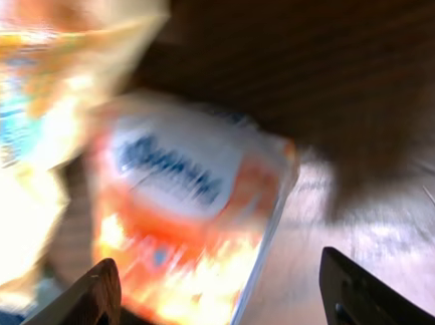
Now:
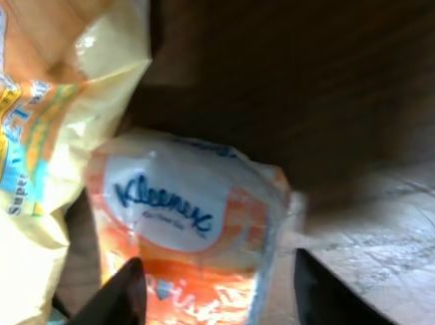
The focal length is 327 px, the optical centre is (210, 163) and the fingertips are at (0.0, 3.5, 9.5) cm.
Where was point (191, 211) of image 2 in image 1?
[204, 174]
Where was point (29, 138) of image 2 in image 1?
[36, 87]
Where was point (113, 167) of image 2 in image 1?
[121, 126]
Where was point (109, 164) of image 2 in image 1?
[117, 122]
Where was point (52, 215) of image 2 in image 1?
[50, 171]
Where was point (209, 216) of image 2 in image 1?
[222, 180]
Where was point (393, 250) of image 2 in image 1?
[393, 230]
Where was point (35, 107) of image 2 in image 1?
[44, 55]
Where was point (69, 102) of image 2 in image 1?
[76, 53]
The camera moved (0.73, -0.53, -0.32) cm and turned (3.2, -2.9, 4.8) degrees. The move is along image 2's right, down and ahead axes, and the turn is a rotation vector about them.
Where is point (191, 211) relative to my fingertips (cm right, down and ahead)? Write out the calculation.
Match in image 1: (204, 174)
Lens distortion: small
Corrected for the turn = (204, 174) rotated by (-3.2, 2.9, -4.8) degrees = (222, 192)
Parallax in x = 222 - 191 = 31 px
Pixels from centre = 222 - 210 = 12 px
Depth = (focal length × move right - pixels from centre × move ahead) / parallax = (327 × 0.73 - 12 × (-0.32)) / 31 = (238.71 - (-3.84)) / 31 = 242.55 / 31 = 7.8 cm
Right of the camera = (x - centre x) × depth / focal length = (191 - 210) × 7.8 / 327 = -0.5 cm
Down from the camera = (y - centre y) × depth / focal length = (211 - 163) × 7.8 / 327 = 1.1 cm
From the fingertips = (right, down, depth) - fingertips = (-0.5, 1.1, 7.8) - (0.0, 3.5, 9.5) = (-0.5, -2.4, -1.7) cm
Would closing now pinch that exact spot? no
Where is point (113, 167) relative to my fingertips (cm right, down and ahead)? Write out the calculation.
Match in image 1: (121, 126)
Lens distortion: small
Corrected for the turn = (121, 126) rotated by (-3.2, 2.9, -4.8) degrees = (137, 151)
Parallax in x = 137 - 113 = 24 px
Pixels from centre = 137 - 210 = -73 px
Depth = (focal length × move right - pixels from centre × move ahead) / parallax = (327 × 0.73 - (-73) × (-0.32)) / 24 = (238.71 - 23.36) / 24 = 215.35 / 24 = 9.0 cm
Right of the camera = (x - centre x) × depth / focal length = (113 - 210) × 9.0 / 327 = -2.7 cm
Down from the camera = (y - centre y) × depth / focal length = (167 - 163) × 9.0 / 327 = 0.1 cm
From the fingertips = (right, down, depth) - fingertips = (-2.7, 0.1, 9.0) - (0.0, 3.5, 9.5) = (-2.7, -3.4, -0.5) cm
Would closing now pinch that exact spot? no
